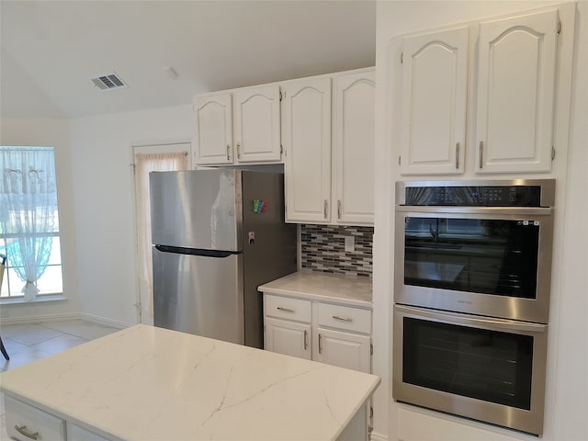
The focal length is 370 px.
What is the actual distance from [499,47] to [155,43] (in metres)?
2.59

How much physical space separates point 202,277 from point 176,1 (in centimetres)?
200

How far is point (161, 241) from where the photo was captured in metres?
2.91

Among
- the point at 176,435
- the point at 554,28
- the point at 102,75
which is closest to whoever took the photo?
the point at 176,435

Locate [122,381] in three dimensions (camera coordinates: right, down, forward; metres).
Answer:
(-0.57, 0.53, 1.24)

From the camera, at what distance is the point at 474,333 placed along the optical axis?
191 cm

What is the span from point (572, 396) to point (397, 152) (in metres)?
1.44

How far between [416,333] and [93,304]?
13.3ft

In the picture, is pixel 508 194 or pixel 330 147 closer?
pixel 508 194

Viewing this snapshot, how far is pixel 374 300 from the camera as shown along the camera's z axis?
2.19 meters

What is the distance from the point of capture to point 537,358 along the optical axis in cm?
179

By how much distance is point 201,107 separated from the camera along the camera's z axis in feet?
10.2

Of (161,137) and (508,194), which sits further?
(161,137)

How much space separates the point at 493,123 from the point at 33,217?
4.87 metres

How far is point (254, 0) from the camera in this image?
2527mm

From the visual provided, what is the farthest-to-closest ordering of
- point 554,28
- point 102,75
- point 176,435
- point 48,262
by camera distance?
point 48,262
point 102,75
point 554,28
point 176,435

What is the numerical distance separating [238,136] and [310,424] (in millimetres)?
2371

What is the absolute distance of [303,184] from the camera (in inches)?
109

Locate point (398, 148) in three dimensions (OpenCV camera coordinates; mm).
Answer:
(570, -394, 2043)

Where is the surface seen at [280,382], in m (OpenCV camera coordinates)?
(-0.04, 0.53, 1.22)

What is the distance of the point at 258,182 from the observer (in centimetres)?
269

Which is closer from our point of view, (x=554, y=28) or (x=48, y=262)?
(x=554, y=28)

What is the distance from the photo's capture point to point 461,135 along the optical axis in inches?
73.5
